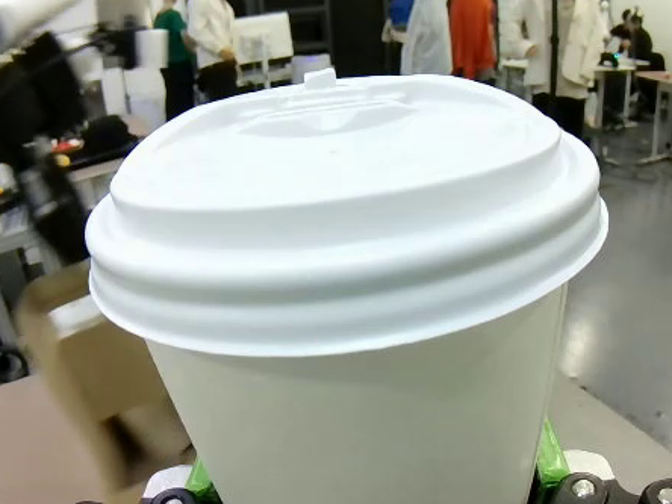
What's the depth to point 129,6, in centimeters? 539.7 centimeters.
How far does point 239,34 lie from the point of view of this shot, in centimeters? 476.6 centimeters.
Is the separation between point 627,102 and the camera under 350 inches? Yes.
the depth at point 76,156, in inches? 76.0 inches.
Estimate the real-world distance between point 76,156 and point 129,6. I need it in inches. 172.4 inches.
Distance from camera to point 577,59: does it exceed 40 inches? Yes.
